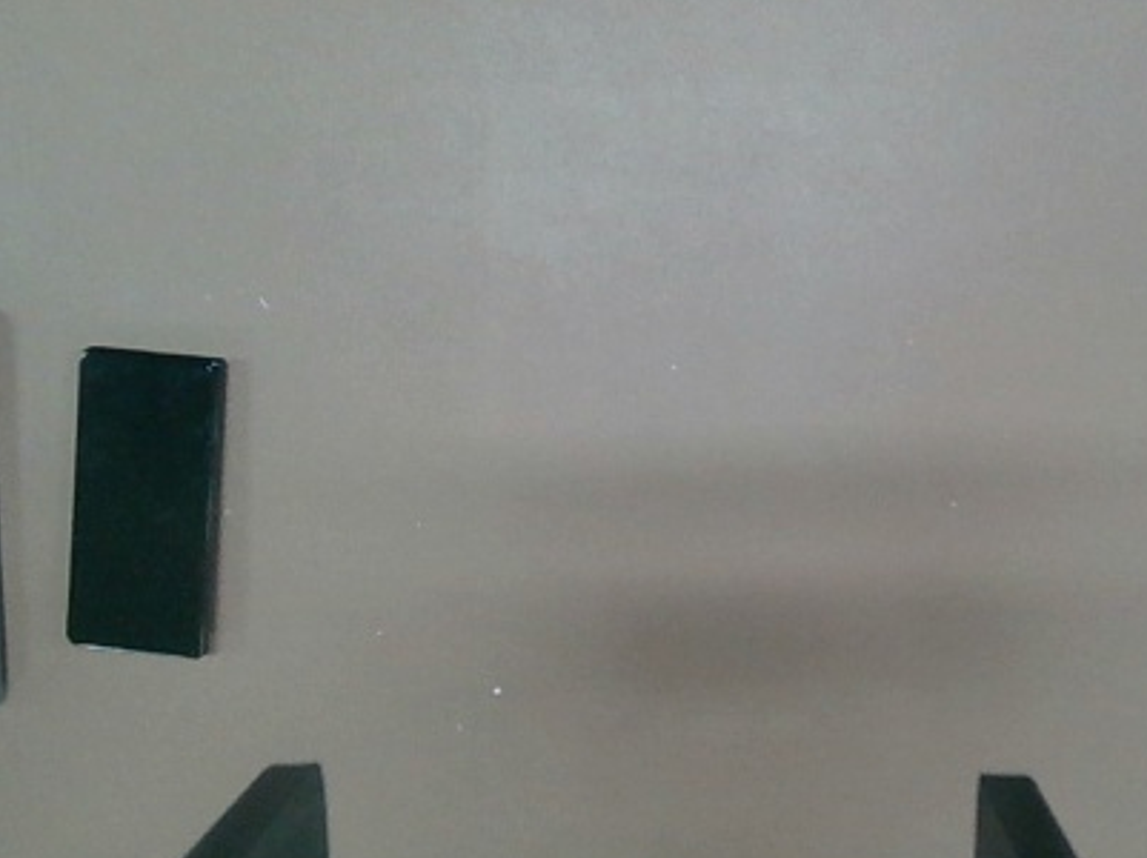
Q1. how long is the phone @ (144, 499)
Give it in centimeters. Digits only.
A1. 15.7

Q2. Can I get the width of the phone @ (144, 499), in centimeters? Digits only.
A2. 7.5

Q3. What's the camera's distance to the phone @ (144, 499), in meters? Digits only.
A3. 0.564

